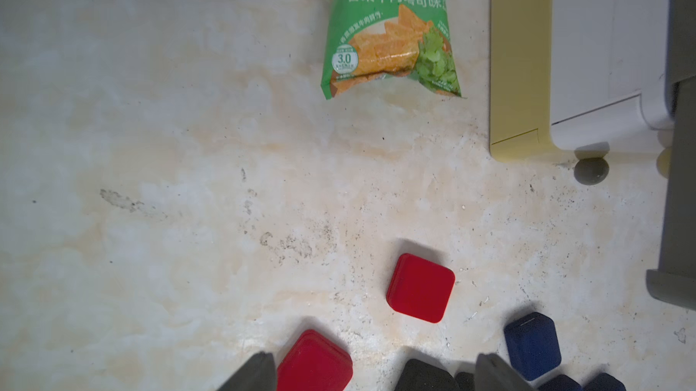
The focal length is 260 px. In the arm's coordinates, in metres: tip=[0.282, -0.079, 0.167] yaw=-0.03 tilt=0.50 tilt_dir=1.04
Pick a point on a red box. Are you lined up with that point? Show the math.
Red box: at (421, 286)
Where the gripper would land: (325, 265)
Gap right in the image ≈ 0.090 m
Gap up in the image ≈ -0.019 m
Image right, in the arm's axes = (cos(yaw), sin(yaw)) = (cos(-0.03), sin(-0.03)) = (1.000, -0.030)
Image up, in the arm's axes = (-sin(yaw), cos(yaw)) = (0.030, 1.000)
Move = gap right · image right + gap up · image up = 0.090 · (1.000, -0.030) + (-0.019) · (0.030, 1.000) = (0.089, -0.022) m
New position = tip + move = (0.282, -0.079) + (0.089, -0.022) = (0.371, -0.101) m
Distance to move = √(0.089² + (-0.022)²) = 0.092 m
Lined up (within 0.02 m)? 0.092 ≥ 0.02, so no
